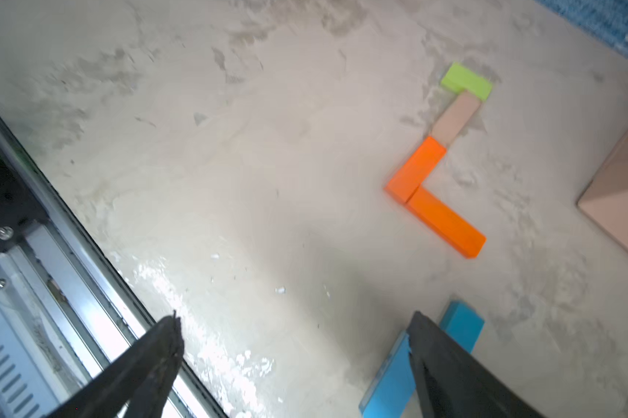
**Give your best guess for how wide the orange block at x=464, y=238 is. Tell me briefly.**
Probably around 32mm.

